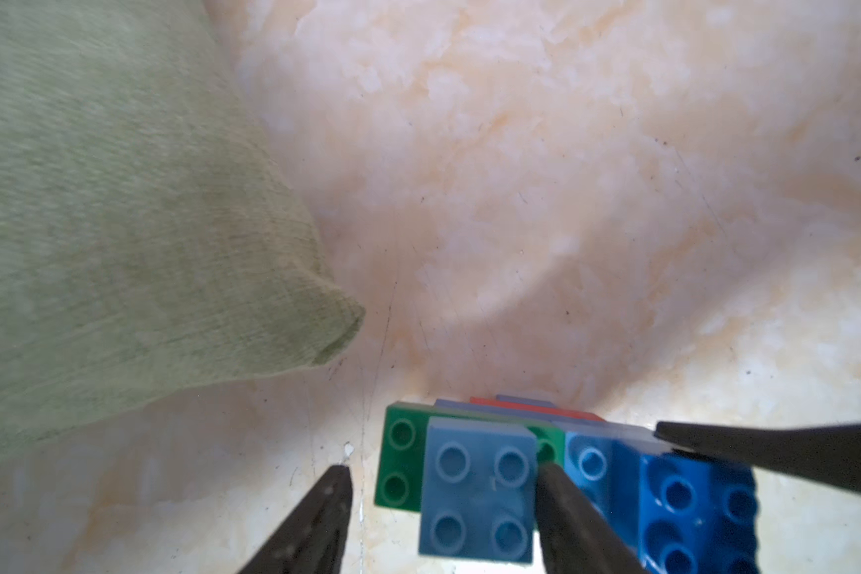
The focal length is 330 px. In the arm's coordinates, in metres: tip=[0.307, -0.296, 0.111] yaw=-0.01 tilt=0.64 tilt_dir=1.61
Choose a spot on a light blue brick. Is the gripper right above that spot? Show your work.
Light blue brick: at (477, 492)
Going straight down, the gripper lands at: (441, 482)
Gap right in the image ≈ 0.010 m
Gap up in the image ≈ -0.001 m
Image right, in the arm's axes = (cos(yaw), sin(yaw)) = (cos(-0.01), sin(-0.01)) = (1.000, -0.010)
Image up, in the arm's axes = (-sin(yaw), cos(yaw)) = (0.010, 1.000)
Move = gap right * image right + gap up * image up = 0.010 * (1.000, -0.010) + (-0.001) * (0.010, 1.000) = (0.010, -0.001) m
Goal = tip + move = (0.307, -0.296) + (0.010, -0.001) = (0.317, -0.297) m
Length of the move = sqrt(0.010^2 + (-0.001)^2) = 0.010 m
Lined up (within 0.02 m)? 0.010 < 0.02, so yes
